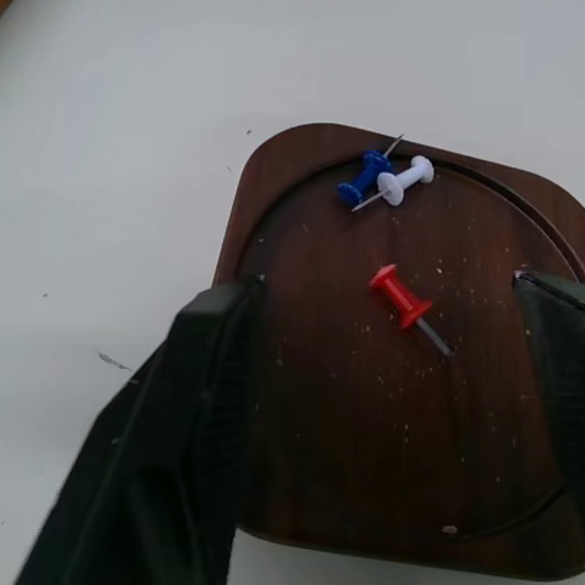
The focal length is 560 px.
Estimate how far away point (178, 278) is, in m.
0.13
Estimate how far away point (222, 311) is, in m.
0.08
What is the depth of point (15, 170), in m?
0.13
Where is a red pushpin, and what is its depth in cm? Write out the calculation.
Location: (401, 299)
Edge pixels: (376, 274), (448, 346)
Size in the image = √((448 - 376)² + (346 - 274)²) = 102 px
True size ≈ 2.3 cm
Depth = focal length · true size / size in the image = 560 · 2.3 / 102 = 12.6 cm
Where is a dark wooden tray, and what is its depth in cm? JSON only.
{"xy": [369, 458], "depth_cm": 11.3}
